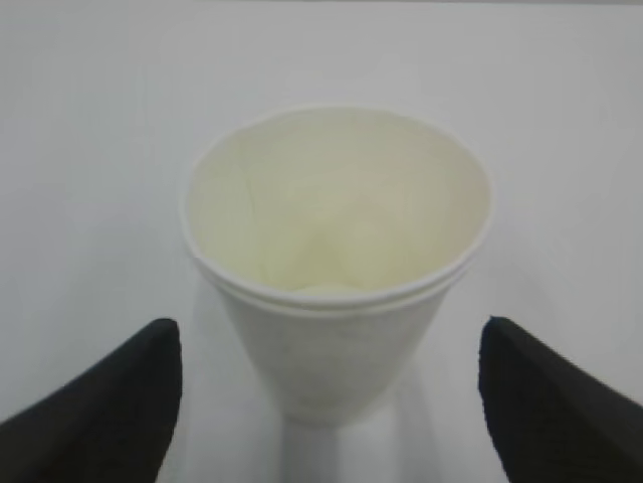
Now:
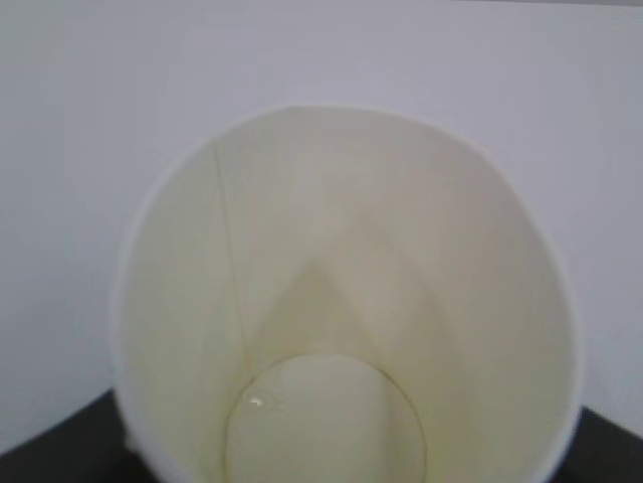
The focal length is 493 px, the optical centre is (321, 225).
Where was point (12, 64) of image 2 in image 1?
[83, 64]
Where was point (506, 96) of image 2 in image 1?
[505, 83]
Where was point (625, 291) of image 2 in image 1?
[595, 237]
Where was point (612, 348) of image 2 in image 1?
[581, 278]
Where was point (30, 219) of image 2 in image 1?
[121, 188]
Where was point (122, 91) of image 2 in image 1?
[178, 85]
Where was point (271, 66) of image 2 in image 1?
[301, 61]
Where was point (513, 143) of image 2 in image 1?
[509, 123]
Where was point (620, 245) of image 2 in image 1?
[594, 202]
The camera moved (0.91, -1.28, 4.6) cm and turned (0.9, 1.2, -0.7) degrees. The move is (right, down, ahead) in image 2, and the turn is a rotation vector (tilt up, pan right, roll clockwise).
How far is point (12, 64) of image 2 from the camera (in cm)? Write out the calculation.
In image 1: (83, 64)
Lens distortion: small
With the camera's turn undone = (83, 64) rotated by (-0.9, -1.2, 0.7) degrees = (73, 68)
Disparity in x = 73 − 12 = 61 px
Pixels from centre = 73 − 321 = -248 px
Depth = (focal length × move right − pixels from centre × move ahead) ÷ disparity = (493 × 0.91 − (-248) × 4.6) ÷ 61 = (448.63 − (-1140.8)) ÷ 61 = 1589.43 ÷ 61 = 26.1 cm
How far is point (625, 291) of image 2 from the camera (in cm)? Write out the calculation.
In image 1: (595, 237)
Lens distortion: small
With the camera's turn undone = (595, 237) rotated by (-0.9, -1.2, 0.7) degrees = (582, 248)
Disparity in x = 582 − 625 = -43 px
Pixels from centre = 582 − 321 = 261 px
Depth = (focal length × move right − pixels from centre × move ahead) ÷ disparity = (493 × 0.91 − 261 × 4.6) ÷ (-43) = (448.63 − 1200.6) ÷ (-43) = -751.97 ÷ (-43) = 17.5 cm
